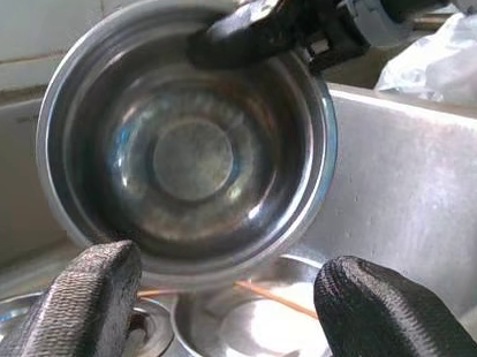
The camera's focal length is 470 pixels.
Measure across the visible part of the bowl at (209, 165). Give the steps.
True span ≈ 16.4 cm
Endpoints: (64, 56), (300, 234)
Span in the image = √((300 − 64)² + (234 − 56)²) = 296 px
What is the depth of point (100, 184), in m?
0.292
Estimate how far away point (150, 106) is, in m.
0.290
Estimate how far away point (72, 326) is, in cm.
6.5
